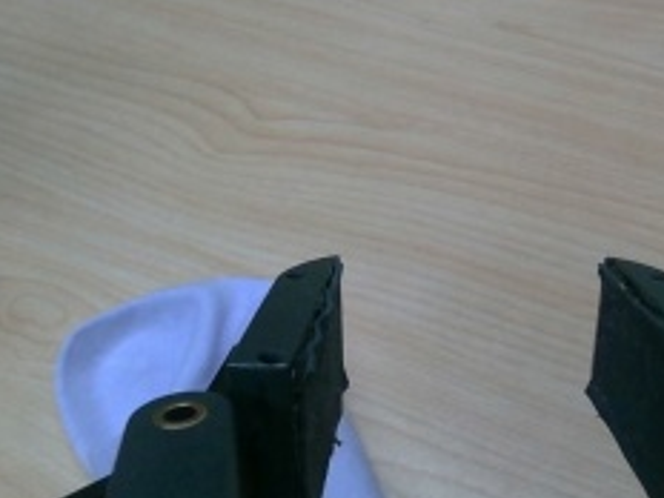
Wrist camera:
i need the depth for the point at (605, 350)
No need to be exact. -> 9 cm
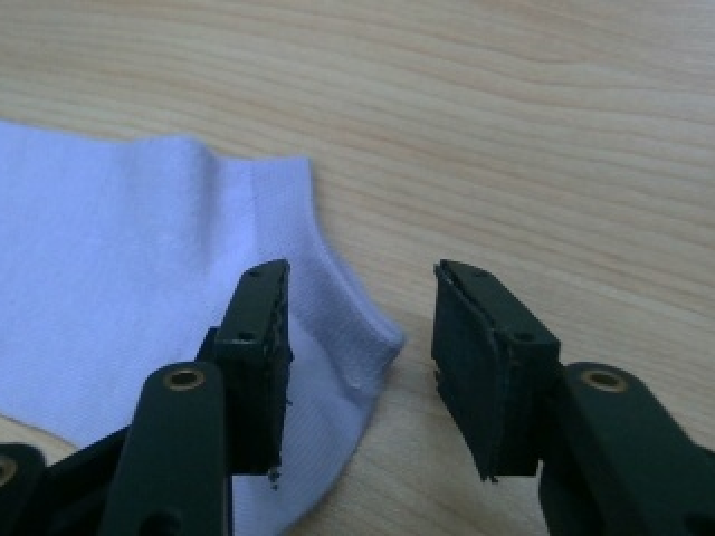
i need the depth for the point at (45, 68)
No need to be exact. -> 16 cm
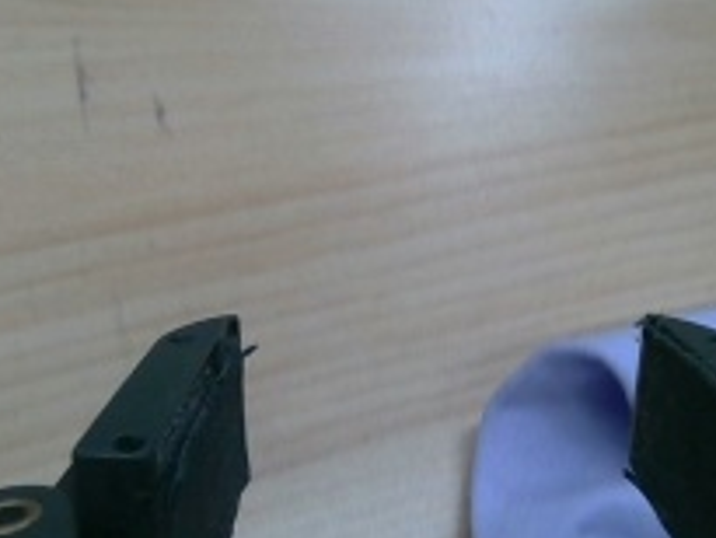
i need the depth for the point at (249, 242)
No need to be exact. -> 20 cm
